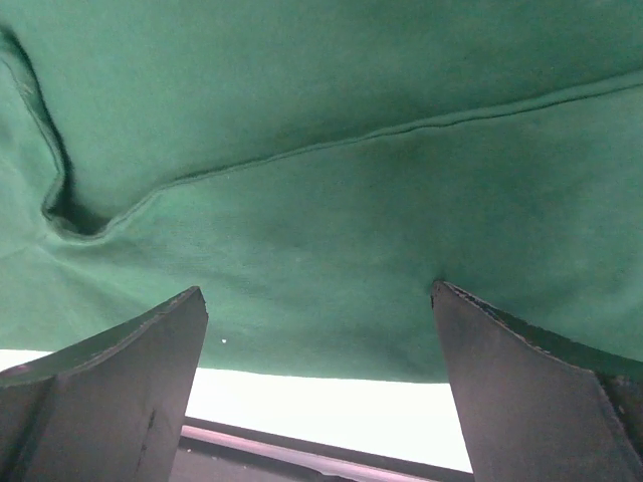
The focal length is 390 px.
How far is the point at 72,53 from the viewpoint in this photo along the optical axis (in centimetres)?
17.5

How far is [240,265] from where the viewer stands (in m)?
0.195

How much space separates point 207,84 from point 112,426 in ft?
0.423

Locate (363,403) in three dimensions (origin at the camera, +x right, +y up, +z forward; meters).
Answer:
(0.022, -0.085, 0.215)

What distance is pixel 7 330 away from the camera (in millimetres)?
313

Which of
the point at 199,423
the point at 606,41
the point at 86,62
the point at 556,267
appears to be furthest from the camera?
the point at 199,423

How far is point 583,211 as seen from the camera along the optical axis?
0.128 metres

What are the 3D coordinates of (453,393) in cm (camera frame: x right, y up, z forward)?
(4.3, -4.7, 12.7)

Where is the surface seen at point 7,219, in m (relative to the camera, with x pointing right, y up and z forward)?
(-0.202, 0.020, 0.243)

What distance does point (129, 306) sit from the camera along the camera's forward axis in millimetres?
244

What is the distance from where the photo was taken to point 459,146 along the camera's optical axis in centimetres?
13.3

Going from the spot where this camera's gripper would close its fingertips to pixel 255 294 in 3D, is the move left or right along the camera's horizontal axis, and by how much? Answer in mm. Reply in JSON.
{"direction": "left", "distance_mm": 34}

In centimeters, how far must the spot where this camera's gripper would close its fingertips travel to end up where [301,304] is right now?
4.6

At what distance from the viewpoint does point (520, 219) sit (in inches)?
5.38

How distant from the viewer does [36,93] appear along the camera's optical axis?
0.631 feet

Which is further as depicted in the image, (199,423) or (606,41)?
(199,423)

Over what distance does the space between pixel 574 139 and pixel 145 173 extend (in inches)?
7.22

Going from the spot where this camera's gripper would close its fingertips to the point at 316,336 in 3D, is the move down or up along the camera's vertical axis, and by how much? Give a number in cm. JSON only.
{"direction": "down", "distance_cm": 2.7}

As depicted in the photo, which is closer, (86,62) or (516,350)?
(516,350)

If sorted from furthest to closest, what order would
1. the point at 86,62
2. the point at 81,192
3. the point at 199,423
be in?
the point at 199,423, the point at 81,192, the point at 86,62

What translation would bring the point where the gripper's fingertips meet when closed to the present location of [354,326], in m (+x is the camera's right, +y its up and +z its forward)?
(0.016, -0.020, 0.038)

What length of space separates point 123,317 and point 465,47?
24.6 cm

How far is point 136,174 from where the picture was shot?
195 mm

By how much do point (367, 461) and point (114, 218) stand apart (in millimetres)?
205

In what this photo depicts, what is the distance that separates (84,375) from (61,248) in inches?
7.40

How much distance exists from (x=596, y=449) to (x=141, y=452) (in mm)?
96

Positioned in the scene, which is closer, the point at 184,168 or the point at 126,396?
the point at 126,396
